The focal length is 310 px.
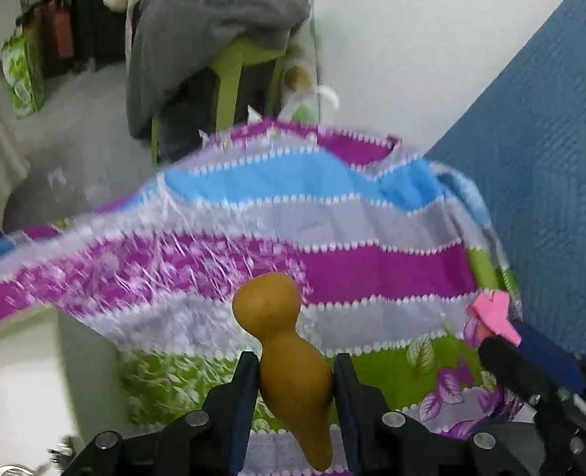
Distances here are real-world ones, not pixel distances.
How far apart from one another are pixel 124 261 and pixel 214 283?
82mm

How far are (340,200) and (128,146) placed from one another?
841 millimetres

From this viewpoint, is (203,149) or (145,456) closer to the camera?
(145,456)

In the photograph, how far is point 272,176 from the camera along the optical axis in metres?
0.330

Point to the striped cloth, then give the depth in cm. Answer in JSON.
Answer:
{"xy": [352, 276], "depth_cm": 30.1}

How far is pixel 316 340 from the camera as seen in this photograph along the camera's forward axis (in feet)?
0.854

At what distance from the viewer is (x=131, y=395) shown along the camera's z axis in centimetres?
18.9

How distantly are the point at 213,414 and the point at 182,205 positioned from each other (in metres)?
0.222

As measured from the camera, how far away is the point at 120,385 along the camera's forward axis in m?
0.187

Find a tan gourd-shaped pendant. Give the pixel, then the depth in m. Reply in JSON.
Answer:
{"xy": [287, 345], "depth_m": 0.113}

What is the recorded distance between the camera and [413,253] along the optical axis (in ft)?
1.173

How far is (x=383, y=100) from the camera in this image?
1.830ft

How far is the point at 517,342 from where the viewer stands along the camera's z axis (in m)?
0.124

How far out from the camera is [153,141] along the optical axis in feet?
2.568

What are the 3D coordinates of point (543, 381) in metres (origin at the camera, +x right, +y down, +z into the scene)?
(0.110, 0.057, 0.089)

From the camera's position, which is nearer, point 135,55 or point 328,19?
point 135,55

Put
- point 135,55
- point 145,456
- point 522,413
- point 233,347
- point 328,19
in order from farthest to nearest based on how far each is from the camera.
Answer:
1. point 328,19
2. point 135,55
3. point 522,413
4. point 233,347
5. point 145,456

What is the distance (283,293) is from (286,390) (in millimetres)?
38

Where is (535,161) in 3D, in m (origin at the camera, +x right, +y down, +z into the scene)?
(0.275, -0.101, 0.263)

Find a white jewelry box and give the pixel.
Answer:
[3, 395]
